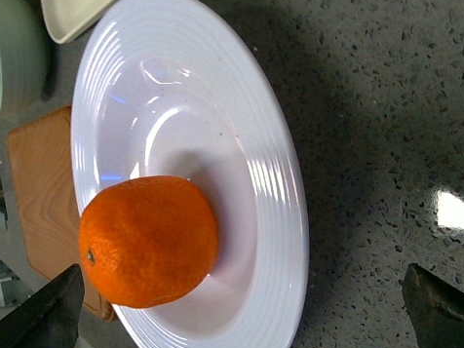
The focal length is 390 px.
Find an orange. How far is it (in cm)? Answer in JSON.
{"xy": [147, 228], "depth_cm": 18.5}
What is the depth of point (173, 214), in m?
0.19
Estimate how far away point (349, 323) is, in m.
0.17
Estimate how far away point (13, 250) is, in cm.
73.5
